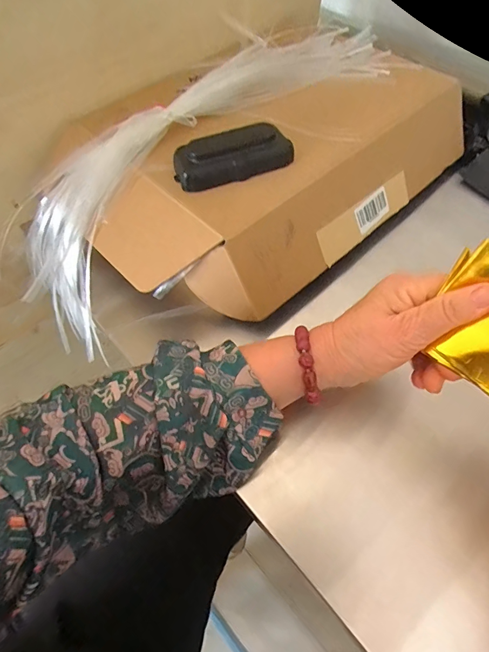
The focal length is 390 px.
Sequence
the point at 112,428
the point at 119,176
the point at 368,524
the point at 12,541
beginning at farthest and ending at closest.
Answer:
the point at 368,524
the point at 119,176
the point at 112,428
the point at 12,541

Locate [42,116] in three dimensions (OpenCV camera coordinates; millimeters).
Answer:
(-214, -222, 416)

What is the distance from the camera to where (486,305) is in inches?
9.60

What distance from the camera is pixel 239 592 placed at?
906mm

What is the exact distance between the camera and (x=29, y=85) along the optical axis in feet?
1.268

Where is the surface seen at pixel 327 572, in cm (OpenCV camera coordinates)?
(13.6, 40.5, 64.5)

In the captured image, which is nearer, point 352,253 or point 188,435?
point 188,435

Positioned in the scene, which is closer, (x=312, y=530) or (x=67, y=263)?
(x=67, y=263)

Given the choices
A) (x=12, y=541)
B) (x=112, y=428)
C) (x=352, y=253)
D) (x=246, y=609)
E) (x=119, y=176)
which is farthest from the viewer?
(x=246, y=609)

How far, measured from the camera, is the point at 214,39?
1.528 ft

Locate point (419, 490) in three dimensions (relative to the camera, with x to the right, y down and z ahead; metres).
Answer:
(0.262, 0.247, 0.589)

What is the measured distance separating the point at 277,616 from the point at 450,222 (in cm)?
90.4

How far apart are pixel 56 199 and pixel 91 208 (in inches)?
1.72

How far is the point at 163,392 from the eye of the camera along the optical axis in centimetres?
27.5

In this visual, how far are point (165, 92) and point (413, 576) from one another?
726 millimetres

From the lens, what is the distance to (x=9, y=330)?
1.837 ft

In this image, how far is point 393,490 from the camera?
608 millimetres

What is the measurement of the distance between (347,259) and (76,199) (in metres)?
0.276

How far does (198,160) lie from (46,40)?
0.644 ft

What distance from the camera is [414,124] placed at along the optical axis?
1.332 feet

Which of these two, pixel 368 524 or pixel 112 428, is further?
pixel 368 524

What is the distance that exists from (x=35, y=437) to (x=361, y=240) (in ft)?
1.125

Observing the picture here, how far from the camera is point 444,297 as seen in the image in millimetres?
253
